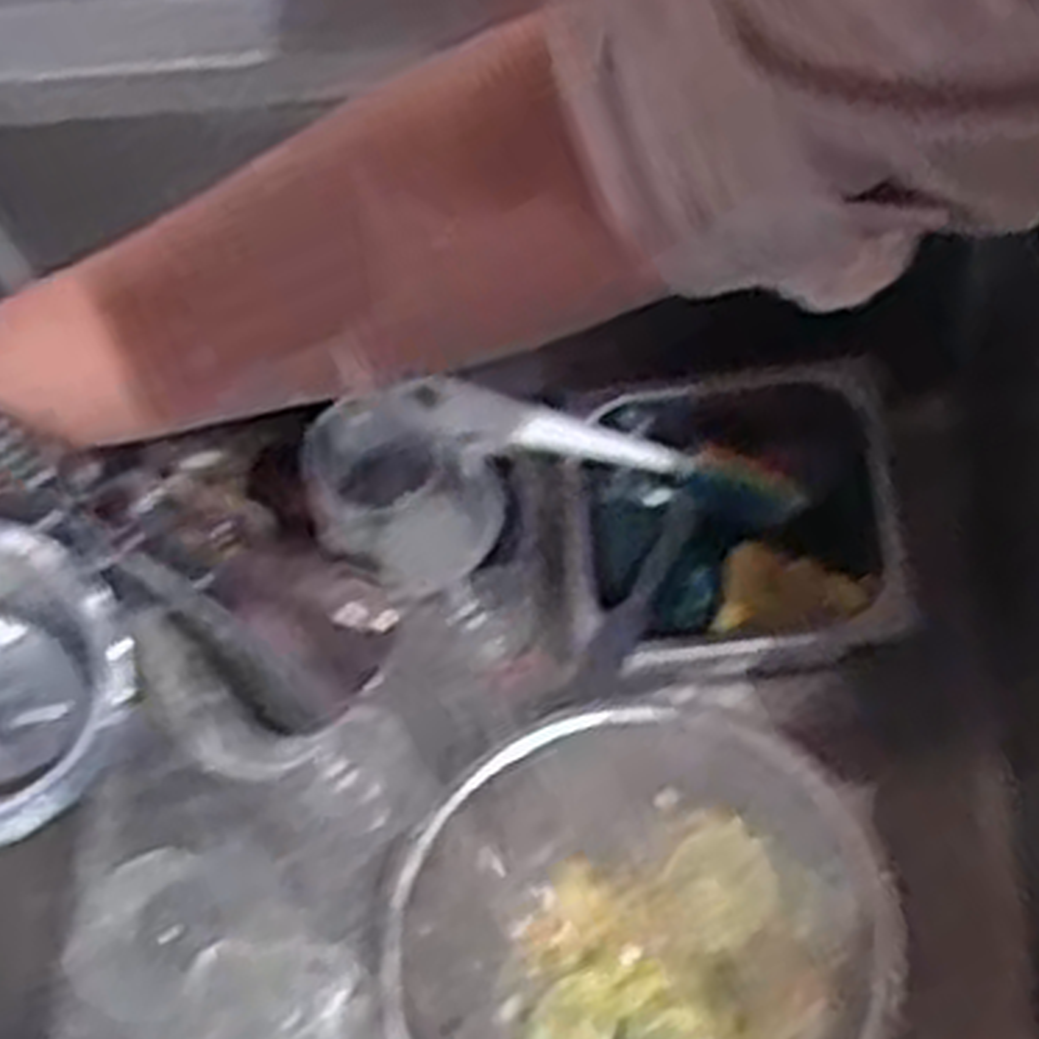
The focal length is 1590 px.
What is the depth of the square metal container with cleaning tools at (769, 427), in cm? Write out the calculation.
Opposite edges: (567, 520), (900, 520)
Actual size ≈ 17.7 cm
Size in pixels = 900 − 567 = 333 px
Depth = focal length × actual size / size in pixels = 1590 × 17.7 / 333 = 84.5 cm
